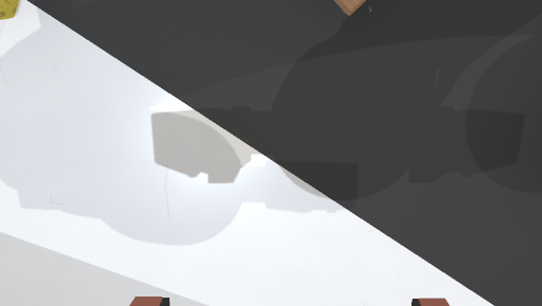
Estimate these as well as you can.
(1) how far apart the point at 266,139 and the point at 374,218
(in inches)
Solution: They're about 2.9 in apart.
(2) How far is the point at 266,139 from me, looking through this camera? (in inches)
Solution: Roughly 9.7 in from the viewpoint.
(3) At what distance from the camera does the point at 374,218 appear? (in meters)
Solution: I'd estimate 0.261 m.
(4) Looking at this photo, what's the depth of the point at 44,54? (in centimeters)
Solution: About 23.6 cm from the camera.
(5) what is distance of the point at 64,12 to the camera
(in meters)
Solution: 0.229 m or so.
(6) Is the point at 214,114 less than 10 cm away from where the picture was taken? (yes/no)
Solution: no
